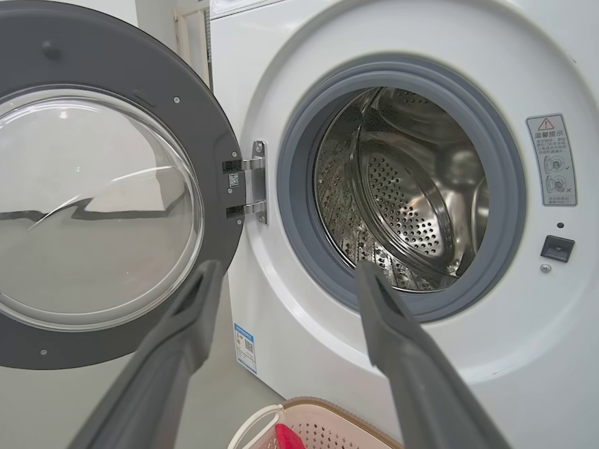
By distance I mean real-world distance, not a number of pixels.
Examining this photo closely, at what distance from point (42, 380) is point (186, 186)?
65.0 centimetres

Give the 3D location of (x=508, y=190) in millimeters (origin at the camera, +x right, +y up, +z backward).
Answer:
(202, 33, -338)

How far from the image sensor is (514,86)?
0.317m

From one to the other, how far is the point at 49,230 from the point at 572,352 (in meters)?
0.579

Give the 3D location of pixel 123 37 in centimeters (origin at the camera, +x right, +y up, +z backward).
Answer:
(-20.9, 22.1, -38.8)

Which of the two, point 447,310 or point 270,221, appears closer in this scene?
point 447,310

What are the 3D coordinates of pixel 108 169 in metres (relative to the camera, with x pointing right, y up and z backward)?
(-0.240, 0.069, -0.407)

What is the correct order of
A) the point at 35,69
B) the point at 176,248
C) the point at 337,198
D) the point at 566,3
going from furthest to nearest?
the point at 337,198 → the point at 176,248 → the point at 35,69 → the point at 566,3

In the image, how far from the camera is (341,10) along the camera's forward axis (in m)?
0.400

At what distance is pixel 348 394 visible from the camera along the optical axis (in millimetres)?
536

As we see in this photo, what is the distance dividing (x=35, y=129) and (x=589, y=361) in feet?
2.012

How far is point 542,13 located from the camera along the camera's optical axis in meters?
0.278

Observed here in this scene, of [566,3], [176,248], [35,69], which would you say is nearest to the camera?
[566,3]

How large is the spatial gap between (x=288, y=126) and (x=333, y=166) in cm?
30.6

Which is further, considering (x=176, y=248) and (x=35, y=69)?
(x=176, y=248)

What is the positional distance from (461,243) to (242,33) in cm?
58.3

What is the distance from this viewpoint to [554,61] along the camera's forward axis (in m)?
0.289

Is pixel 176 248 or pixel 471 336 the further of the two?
pixel 176 248

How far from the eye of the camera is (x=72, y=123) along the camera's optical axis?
37.5 cm

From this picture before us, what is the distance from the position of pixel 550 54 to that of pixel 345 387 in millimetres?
494

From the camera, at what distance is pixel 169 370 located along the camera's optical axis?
0.066 metres

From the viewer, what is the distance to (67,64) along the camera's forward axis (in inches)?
14.24

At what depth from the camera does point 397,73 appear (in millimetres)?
380
